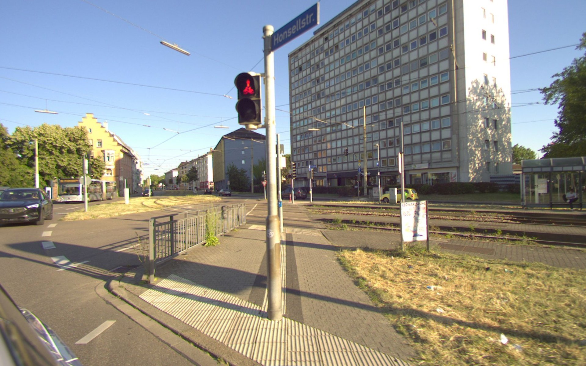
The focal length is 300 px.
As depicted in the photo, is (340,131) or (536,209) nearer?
(536,209)

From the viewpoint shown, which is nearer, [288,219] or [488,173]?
[288,219]

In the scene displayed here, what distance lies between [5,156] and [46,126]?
886 cm

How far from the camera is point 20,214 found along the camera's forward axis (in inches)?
530

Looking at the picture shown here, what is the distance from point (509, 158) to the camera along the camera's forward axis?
44.8 metres

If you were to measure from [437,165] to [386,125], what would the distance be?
10.6 meters

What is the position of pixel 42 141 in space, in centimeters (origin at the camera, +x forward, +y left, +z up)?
(5966, 4810, 763)

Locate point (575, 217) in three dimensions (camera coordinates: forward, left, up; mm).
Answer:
(14527, -13695, -1663)

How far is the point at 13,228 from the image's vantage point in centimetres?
1217

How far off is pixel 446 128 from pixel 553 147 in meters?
11.8

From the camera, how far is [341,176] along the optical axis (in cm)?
5622

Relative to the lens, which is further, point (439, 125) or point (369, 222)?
point (439, 125)

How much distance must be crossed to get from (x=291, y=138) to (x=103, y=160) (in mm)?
48137

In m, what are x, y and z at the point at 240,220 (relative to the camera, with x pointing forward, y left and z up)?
(12.31, 1.92, -1.50)

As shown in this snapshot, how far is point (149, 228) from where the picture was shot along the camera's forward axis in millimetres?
12331

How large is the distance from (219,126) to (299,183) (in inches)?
1551

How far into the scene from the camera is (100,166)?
224 ft

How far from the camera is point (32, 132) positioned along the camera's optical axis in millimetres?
61815

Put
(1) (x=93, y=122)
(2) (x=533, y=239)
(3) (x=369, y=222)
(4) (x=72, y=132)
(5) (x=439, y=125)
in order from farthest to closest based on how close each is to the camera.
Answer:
(1) (x=93, y=122), (4) (x=72, y=132), (5) (x=439, y=125), (3) (x=369, y=222), (2) (x=533, y=239)

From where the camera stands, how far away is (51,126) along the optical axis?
223 feet

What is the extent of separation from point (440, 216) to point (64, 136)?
74111 mm

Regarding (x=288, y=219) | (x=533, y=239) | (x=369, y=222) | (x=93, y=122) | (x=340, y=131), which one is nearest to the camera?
(x=533, y=239)

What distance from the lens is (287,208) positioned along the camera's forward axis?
22.6m
